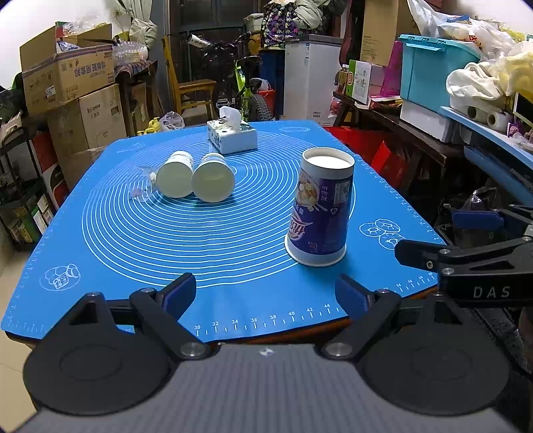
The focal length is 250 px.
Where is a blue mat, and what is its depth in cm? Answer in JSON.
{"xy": [133, 246], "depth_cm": 31.0}
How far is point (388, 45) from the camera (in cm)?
81.2
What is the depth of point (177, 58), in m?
2.209
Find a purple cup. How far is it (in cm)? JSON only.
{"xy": [320, 207], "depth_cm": 24.9}
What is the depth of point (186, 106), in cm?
248.1
